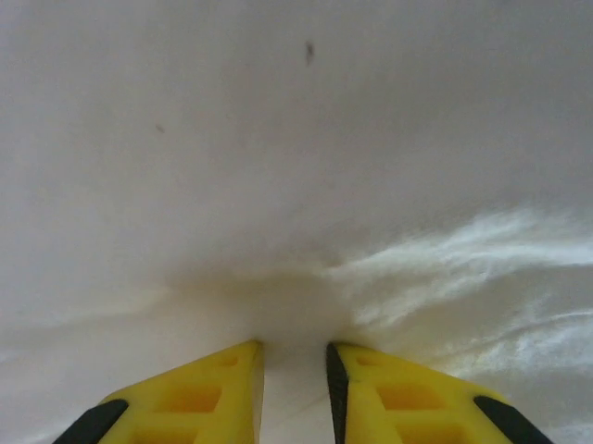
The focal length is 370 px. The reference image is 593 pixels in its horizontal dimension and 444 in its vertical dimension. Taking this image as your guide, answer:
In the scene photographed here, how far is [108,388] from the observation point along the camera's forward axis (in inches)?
4.74

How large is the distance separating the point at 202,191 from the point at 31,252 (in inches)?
2.17

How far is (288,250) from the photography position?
76 millimetres

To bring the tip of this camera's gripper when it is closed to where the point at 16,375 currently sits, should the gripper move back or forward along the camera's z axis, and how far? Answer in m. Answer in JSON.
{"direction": "forward", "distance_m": 0.036}

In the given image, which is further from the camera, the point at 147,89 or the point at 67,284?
the point at 67,284

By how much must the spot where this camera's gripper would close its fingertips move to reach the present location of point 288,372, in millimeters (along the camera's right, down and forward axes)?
(-2, 5, 4)

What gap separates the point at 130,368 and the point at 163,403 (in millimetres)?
54

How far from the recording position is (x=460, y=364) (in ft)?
0.27

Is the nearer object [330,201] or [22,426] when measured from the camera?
[330,201]

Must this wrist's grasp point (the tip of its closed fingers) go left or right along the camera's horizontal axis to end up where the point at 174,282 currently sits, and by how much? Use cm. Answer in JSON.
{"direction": "left", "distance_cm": 3.0}

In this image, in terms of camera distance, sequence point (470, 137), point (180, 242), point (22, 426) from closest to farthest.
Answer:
point (470, 137) < point (180, 242) < point (22, 426)

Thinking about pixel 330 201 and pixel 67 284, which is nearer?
pixel 330 201

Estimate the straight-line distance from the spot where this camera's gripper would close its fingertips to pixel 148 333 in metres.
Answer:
0.04

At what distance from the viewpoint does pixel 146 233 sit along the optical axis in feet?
0.27

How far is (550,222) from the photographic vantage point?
0.202 feet

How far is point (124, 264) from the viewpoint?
0.09 m

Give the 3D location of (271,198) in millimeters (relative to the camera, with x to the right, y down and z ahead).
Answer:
(-4, -5, 70)

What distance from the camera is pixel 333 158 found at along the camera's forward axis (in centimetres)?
6.4

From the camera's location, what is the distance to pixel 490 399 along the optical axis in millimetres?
62

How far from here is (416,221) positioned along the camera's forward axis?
0.218ft

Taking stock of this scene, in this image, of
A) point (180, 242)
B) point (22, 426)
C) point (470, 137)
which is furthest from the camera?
point (22, 426)

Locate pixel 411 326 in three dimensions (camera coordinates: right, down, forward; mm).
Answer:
(26, 23, 80)

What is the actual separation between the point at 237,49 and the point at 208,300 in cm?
5.7

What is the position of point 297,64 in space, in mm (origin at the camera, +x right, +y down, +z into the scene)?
(1, -25, 57)

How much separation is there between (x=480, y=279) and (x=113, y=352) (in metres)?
0.10

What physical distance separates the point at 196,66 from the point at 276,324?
0.193 ft
